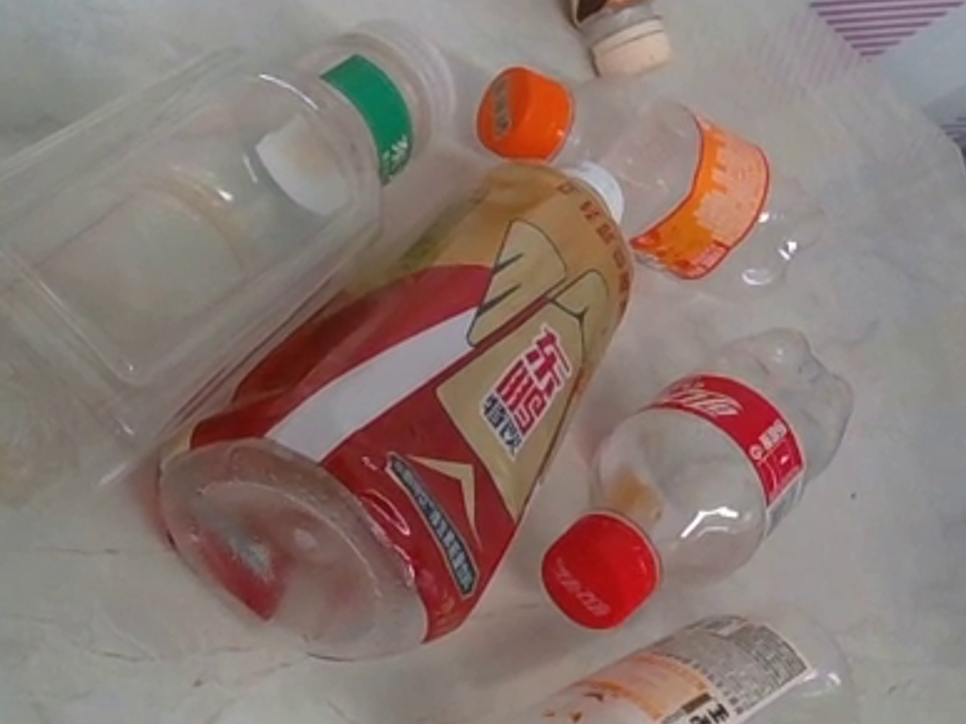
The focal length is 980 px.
**Which is it in the photo: is the bottle @ column 700, row 475 up or down from the white label @ column 682, row 692?**
up

**Is a finger opening of 9 cm too small for the bottle @ column 700, row 475? Write 1 for yes and 0 for no.**
0

**Say right or left: which way should the bottle @ column 700, row 475 move to be centred horizontally in this photo?**
left

